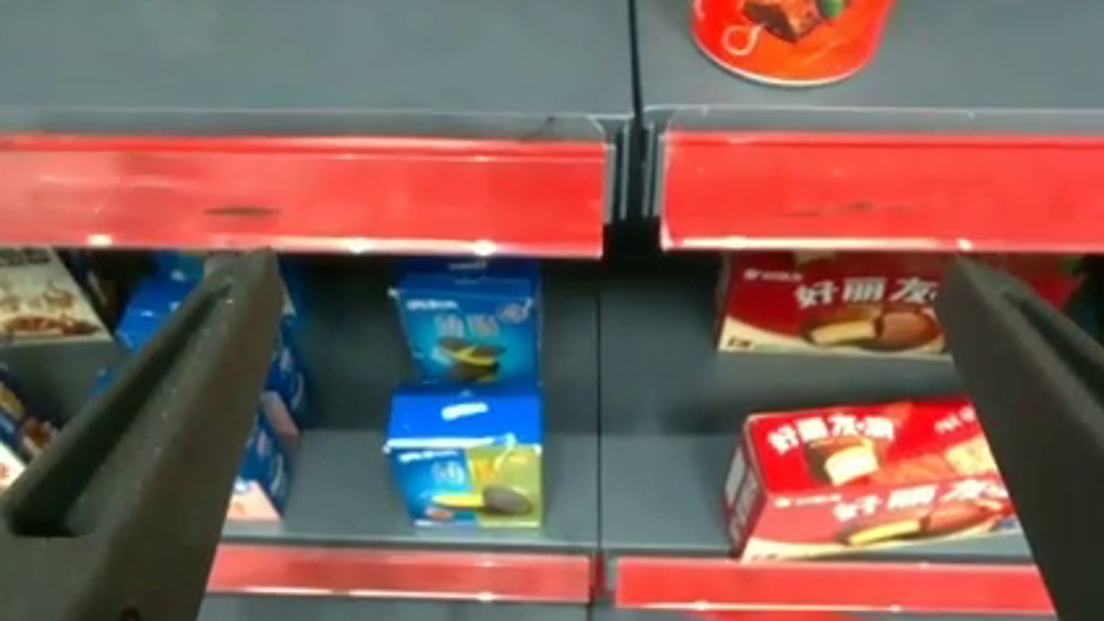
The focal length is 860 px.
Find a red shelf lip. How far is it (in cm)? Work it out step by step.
Pixel: (288, 191)
Edge pixels: (164, 246), (165, 139)
Span in the image = √((165 - 164)² + (246 - 139)²) = 107 px
Actual span ≈ 3.8 cm
Depth = focal length × actual span / span in the image = 860 × 3.8 / 107 = 30.5 cm
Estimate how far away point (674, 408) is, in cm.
70.1
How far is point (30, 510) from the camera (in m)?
0.08
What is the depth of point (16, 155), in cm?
28.6
